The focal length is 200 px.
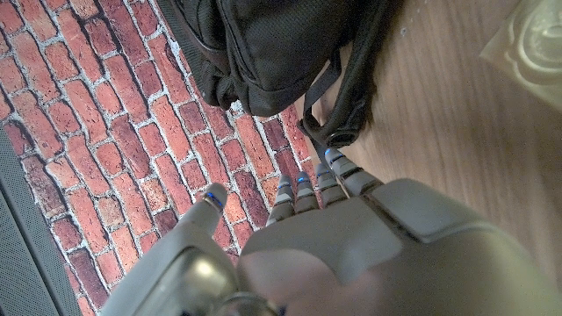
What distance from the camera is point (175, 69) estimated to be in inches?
22.62

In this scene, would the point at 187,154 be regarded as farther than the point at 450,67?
Yes

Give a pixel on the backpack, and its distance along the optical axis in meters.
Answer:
(273,53), 0.116 meters

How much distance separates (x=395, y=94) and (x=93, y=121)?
2.525ft

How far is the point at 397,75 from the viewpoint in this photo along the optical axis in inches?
6.11

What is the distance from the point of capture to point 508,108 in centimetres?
9.3

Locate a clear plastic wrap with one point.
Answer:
[531,35]

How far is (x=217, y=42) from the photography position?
15.1 centimetres

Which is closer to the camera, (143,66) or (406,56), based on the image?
(406,56)

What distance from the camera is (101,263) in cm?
59.8

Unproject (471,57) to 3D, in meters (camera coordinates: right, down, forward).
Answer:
(0.101, -0.050, 0.101)

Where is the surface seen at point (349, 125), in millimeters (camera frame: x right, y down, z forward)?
(76, -35, 201)

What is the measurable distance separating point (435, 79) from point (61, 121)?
86.0 cm

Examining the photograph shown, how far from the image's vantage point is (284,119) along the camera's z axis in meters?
0.61

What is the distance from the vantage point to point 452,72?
113mm

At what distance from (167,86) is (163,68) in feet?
0.15

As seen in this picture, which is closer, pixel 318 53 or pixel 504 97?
pixel 504 97

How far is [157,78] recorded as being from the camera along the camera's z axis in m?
0.57

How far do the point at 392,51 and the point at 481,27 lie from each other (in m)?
0.06
